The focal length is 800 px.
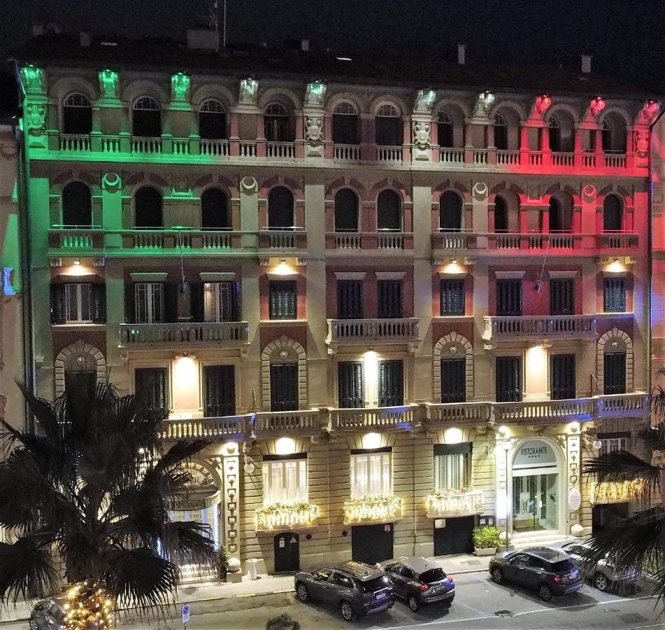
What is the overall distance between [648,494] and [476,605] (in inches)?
472

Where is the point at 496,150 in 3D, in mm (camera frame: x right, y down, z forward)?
(7894, -7878, 38219)

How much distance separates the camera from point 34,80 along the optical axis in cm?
3334

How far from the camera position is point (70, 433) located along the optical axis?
841 inches

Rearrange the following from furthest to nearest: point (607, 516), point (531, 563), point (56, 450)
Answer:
point (607, 516) > point (531, 563) > point (56, 450)

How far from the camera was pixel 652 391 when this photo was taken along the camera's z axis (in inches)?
1592

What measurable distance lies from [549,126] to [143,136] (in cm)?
1959

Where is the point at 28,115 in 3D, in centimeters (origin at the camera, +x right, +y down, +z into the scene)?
(-1280, -840, 3347)

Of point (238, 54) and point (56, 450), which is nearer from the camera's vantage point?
point (56, 450)

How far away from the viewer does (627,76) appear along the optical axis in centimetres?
4266

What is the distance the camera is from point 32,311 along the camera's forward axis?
33719mm

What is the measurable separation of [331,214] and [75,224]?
37.2 feet

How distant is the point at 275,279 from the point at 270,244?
161cm

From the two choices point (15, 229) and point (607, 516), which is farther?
point (607, 516)

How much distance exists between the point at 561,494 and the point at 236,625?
17.8 meters

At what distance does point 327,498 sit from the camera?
36656mm

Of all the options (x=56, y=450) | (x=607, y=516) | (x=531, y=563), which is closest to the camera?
(x=56, y=450)

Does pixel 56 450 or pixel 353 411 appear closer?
pixel 56 450

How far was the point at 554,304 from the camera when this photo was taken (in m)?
39.3

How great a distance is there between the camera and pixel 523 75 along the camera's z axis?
40156mm

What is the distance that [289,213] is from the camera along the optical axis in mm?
36656

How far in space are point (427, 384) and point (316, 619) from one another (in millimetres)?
12034

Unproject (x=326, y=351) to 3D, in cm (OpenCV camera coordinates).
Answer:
(-29, 166, 3678)
